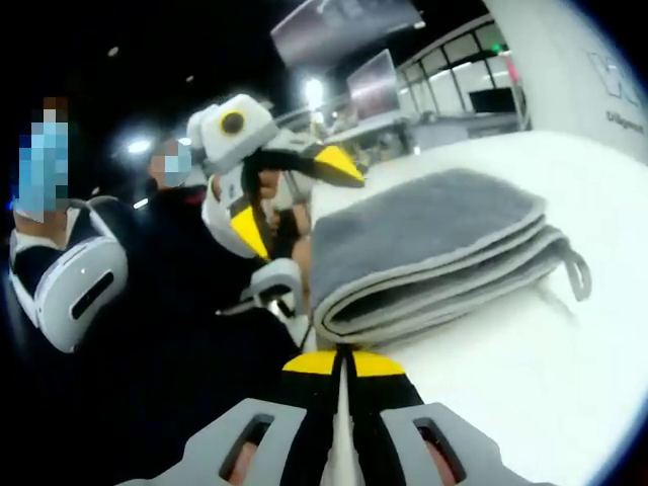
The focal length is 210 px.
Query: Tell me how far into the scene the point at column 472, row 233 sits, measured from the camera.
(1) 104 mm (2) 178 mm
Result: 1
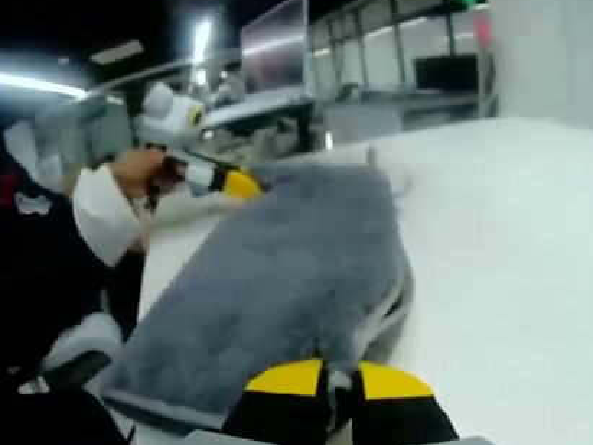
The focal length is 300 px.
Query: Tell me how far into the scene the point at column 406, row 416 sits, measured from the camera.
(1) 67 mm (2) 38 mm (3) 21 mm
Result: 1
